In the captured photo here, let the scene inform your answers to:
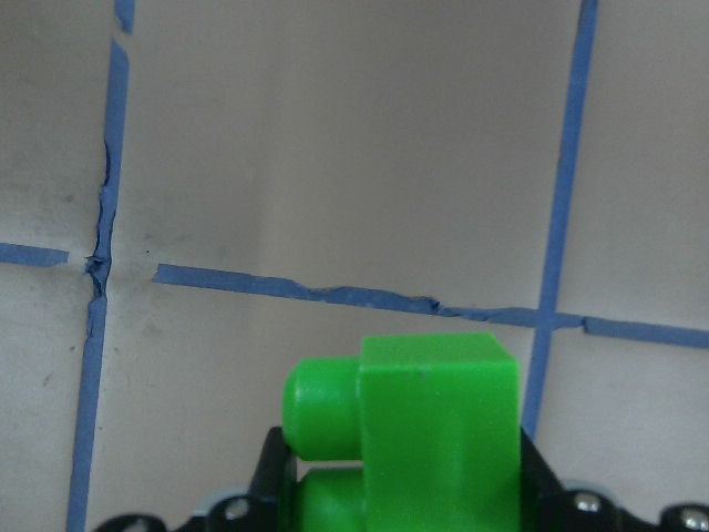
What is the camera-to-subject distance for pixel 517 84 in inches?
12.68

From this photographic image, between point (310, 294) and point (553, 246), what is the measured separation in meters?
0.156

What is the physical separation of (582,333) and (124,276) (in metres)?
0.289

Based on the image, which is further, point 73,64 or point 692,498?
point 692,498

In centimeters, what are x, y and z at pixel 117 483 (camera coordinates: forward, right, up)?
(32.0, -14.9, -13.6)

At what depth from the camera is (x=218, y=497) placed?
12.78 inches

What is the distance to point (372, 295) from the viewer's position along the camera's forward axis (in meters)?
0.325

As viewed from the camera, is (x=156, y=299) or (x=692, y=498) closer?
(x=156, y=299)

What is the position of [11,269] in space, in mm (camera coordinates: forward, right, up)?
(309, -208, -2)

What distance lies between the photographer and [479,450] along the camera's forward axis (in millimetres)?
133

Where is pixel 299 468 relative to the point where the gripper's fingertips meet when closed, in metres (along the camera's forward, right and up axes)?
(0.125, -0.043, -0.054)

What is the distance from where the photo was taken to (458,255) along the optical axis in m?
0.327

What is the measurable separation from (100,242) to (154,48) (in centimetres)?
12.1

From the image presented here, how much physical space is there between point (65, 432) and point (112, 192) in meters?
0.151

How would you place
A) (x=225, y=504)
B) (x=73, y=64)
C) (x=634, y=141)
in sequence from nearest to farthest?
1. (x=225, y=504)
2. (x=73, y=64)
3. (x=634, y=141)

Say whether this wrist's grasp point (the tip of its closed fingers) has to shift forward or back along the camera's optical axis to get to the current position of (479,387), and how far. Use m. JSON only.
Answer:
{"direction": "back", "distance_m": 0.028}

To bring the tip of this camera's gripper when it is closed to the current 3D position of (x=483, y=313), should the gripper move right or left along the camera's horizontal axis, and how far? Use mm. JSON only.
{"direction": "right", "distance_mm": 69}

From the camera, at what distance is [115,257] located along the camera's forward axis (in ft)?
1.028

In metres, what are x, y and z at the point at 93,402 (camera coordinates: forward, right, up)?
(0.316, -0.162, -0.084)

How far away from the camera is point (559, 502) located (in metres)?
0.110

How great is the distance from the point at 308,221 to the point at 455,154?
0.101 metres

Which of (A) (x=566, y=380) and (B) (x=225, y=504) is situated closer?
(B) (x=225, y=504)

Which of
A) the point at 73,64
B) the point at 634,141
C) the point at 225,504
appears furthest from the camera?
the point at 634,141

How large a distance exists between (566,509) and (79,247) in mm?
301

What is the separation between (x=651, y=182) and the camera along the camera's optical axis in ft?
1.078

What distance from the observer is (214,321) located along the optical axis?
1.049 ft

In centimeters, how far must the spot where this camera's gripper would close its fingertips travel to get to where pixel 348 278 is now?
17.2
